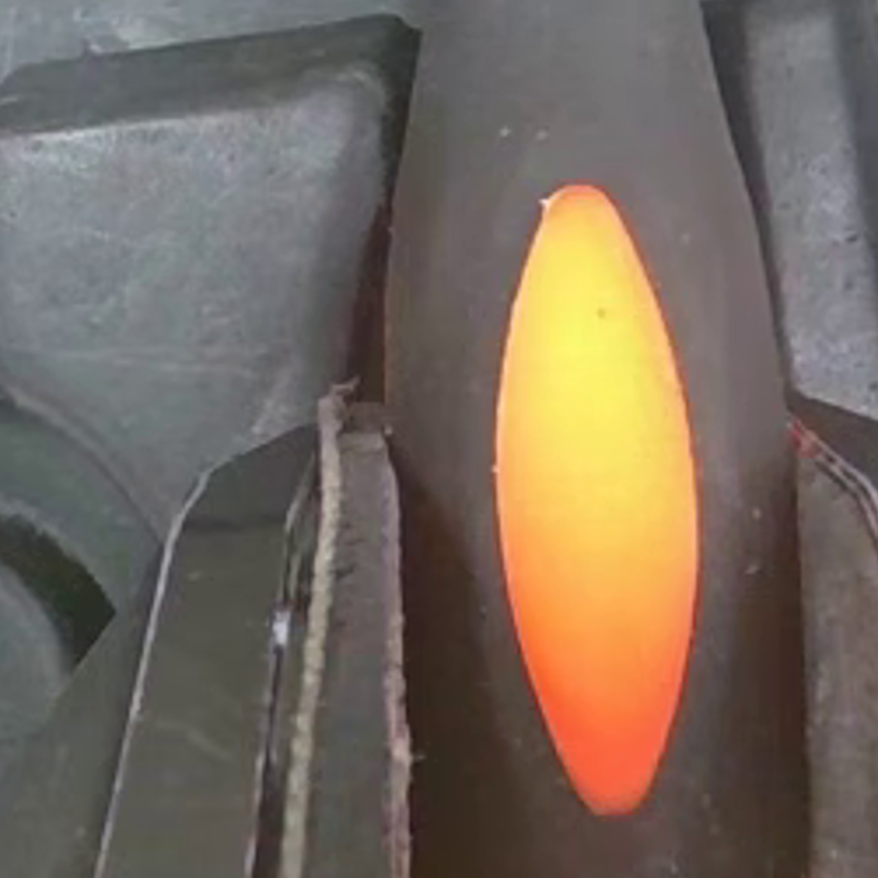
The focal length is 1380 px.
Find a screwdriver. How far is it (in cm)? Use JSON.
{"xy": [585, 376], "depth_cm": 8.3}
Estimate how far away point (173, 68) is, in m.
0.115
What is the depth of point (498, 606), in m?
0.080
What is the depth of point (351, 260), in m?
0.104
